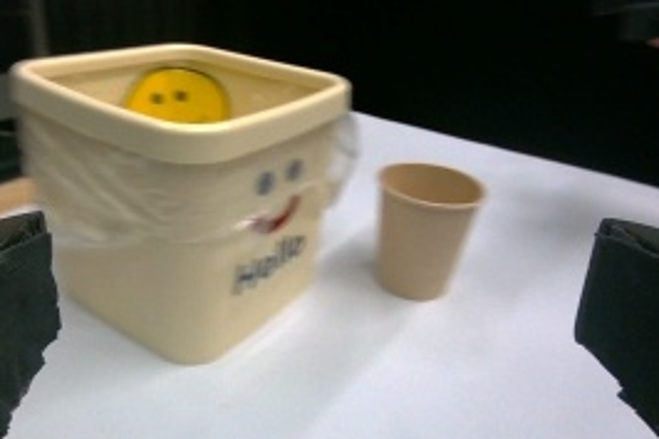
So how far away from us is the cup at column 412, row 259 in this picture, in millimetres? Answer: Close to 369 mm.
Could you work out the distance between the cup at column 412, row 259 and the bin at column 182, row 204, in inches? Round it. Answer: Close to 7 in.
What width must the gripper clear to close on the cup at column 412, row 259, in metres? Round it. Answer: About 0.06 m across.
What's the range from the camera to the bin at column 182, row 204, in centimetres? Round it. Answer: It's about 26 cm away.
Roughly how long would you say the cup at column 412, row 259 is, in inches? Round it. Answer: Maybe 4 in.
